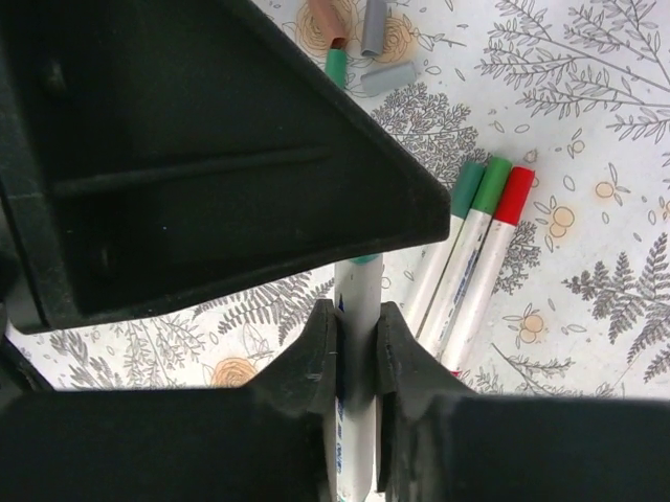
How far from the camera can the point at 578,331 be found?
0.766 feet

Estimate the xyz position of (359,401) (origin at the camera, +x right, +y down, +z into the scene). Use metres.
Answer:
(0.007, 0.044, 0.130)

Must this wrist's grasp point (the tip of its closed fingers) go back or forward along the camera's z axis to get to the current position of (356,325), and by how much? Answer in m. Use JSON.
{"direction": "back", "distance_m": 0.018}

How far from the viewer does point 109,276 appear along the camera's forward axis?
0.266ft

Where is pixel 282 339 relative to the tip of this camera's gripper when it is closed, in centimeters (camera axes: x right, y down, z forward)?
(-4.2, 3.7, 14.4)

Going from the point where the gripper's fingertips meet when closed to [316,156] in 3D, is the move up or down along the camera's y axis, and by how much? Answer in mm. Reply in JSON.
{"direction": "up", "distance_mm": 39}

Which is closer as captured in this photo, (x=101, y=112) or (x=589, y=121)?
(x=101, y=112)

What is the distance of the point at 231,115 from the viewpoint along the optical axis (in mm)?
84

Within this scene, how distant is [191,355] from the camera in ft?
1.04

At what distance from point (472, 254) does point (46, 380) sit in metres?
0.34

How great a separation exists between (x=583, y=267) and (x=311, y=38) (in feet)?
0.67

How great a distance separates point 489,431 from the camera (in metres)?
0.03

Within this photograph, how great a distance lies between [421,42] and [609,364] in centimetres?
20.5

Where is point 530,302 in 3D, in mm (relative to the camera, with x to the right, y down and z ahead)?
(107, 28, 241)

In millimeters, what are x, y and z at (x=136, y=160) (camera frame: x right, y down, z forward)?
(-33, -15, 78)

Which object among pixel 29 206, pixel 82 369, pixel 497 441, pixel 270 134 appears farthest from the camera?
pixel 82 369

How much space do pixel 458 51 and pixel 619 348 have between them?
0.18 m

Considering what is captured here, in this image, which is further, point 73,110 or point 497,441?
point 73,110

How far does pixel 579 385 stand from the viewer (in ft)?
0.77

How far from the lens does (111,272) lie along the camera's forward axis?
8.2cm

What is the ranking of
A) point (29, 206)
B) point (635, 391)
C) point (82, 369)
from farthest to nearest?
point (82, 369)
point (635, 391)
point (29, 206)

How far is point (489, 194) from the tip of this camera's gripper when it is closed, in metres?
0.12

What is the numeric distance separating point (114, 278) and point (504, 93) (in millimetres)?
225

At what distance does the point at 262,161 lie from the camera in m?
0.09

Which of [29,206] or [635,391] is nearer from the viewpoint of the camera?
[29,206]

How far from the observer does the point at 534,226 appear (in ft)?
0.78

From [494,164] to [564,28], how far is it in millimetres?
79
